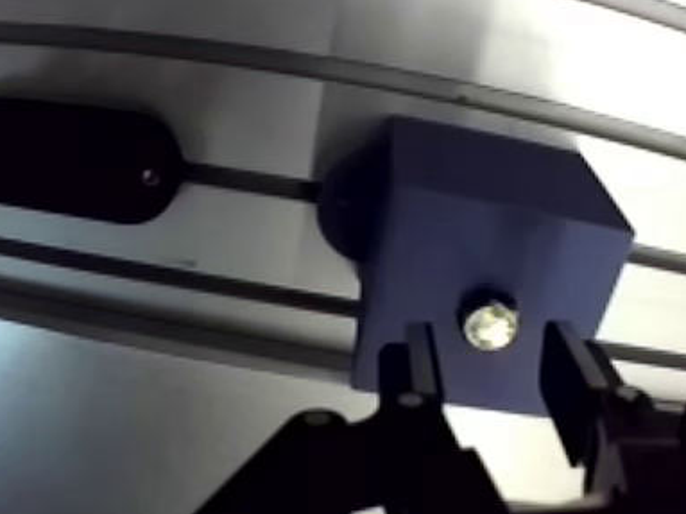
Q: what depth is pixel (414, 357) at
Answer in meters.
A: Around 0.157 m.
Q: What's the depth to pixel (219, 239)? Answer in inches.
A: Maybe 11.1 in.
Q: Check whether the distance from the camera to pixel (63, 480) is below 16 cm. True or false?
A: False.
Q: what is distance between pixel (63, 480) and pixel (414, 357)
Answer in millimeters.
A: Close to 279 mm.
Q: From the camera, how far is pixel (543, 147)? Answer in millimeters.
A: Roughly 246 mm.
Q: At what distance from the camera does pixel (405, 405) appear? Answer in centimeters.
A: The depth is 13.2 cm.
